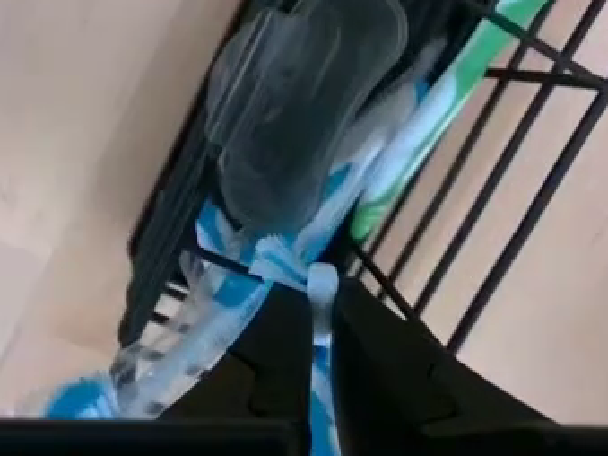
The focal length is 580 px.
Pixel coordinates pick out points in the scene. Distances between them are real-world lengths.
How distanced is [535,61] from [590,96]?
0.110 feet

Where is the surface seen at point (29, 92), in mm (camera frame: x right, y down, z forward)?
(-95, -47, 191)

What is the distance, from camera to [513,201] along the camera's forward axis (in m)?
0.26

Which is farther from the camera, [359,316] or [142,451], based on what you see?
[359,316]

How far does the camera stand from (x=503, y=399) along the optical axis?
0.07 meters

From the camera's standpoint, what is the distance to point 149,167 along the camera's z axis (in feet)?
0.70

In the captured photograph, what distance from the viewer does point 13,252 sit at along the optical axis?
209 millimetres

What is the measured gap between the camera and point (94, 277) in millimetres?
221

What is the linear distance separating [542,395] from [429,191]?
136mm

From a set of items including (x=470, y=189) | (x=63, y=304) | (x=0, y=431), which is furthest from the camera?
(x=470, y=189)

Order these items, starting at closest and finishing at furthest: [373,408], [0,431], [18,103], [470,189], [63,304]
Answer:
[0,431] < [373,408] < [18,103] < [63,304] < [470,189]

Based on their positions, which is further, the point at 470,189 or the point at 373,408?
the point at 470,189

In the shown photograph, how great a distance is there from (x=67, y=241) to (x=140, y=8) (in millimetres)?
90

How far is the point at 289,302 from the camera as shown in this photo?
0.306 ft

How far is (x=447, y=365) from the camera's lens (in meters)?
0.07

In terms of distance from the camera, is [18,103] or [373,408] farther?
[18,103]

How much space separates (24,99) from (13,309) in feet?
0.27

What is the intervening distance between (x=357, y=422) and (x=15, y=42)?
172 mm

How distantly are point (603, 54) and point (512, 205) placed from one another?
0.236 feet

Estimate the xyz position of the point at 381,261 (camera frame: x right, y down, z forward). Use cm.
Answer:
(3.2, 1.4, 25.2)

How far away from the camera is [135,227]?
21.8 cm

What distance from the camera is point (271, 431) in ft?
0.12

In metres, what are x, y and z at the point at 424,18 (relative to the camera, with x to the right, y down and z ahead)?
(0.043, -0.077, 0.212)
